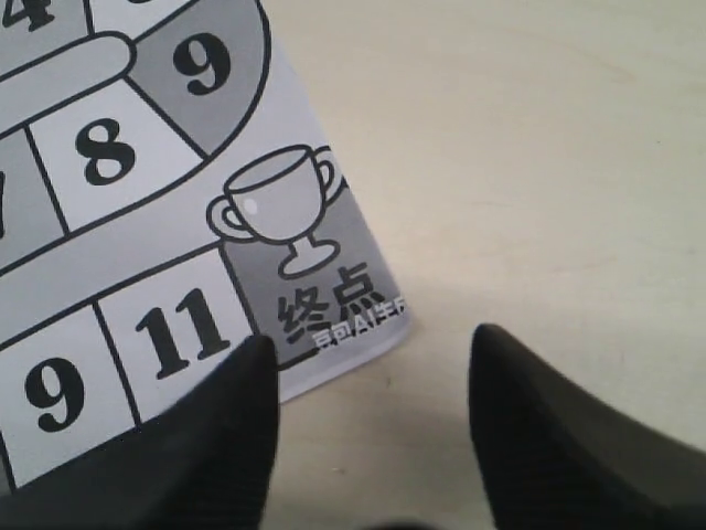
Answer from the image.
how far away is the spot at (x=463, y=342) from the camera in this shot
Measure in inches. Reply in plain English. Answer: The distance from the camera to the spot at (x=463, y=342) is 6.7 in.
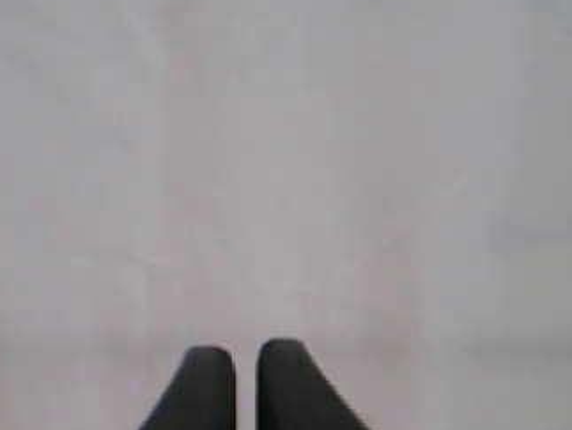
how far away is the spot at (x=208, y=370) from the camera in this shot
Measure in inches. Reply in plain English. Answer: The distance from the camera to the spot at (x=208, y=370) is 4.2 in.
